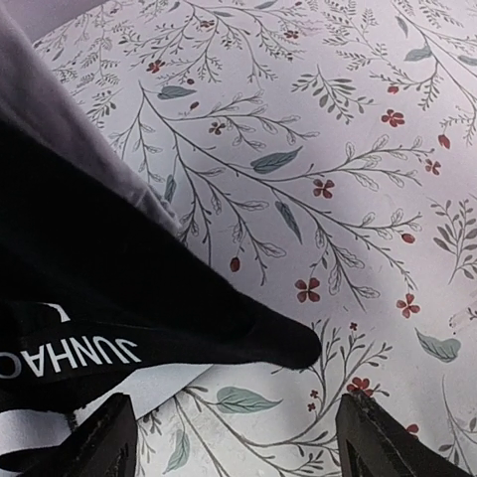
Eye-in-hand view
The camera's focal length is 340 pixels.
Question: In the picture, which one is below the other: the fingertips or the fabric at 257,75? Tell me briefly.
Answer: The fingertips appear below the fabric at 257,75 in the picture.

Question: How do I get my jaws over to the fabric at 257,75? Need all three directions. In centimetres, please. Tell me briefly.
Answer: The move is 2.0cm right, 9.7cm up and 21.4cm forward.

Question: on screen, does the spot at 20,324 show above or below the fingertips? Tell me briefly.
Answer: The spot at 20,324 appears above the fingertips in the photo.

